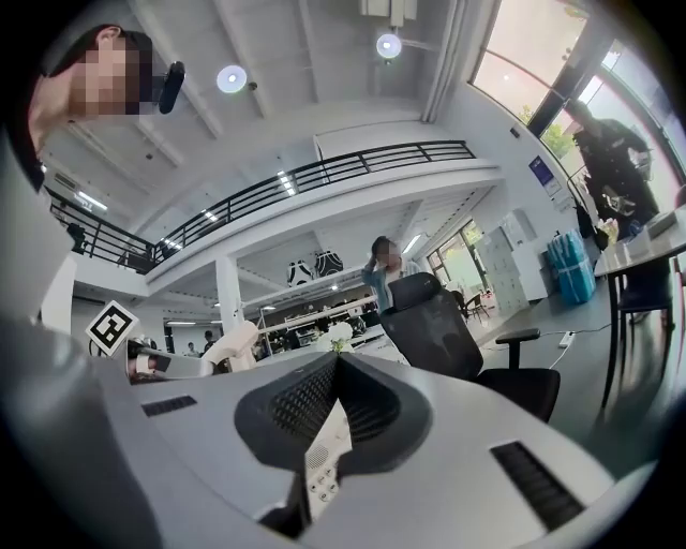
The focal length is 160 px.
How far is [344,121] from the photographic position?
3.044m

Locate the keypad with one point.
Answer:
(321, 472)

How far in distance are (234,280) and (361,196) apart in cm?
226.6

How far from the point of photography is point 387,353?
196.3 cm

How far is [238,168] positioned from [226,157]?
49.1cm

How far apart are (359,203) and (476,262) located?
13.134 ft

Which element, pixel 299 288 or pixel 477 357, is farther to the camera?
pixel 299 288

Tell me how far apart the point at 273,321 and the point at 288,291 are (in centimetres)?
578.2

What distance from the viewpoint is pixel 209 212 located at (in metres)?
2.712

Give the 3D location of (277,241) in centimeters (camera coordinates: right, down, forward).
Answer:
(-97.5, -44.6, 230.6)

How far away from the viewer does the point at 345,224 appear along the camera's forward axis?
2984 millimetres

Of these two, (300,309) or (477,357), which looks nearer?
(477,357)

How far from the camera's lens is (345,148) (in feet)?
9.703

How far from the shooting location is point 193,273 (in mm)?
2209

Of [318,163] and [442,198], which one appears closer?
[318,163]

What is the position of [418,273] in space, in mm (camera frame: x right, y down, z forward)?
(473, 15, 938)

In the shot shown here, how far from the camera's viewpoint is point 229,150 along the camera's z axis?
117.89 inches

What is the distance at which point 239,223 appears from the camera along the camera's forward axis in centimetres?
214.9
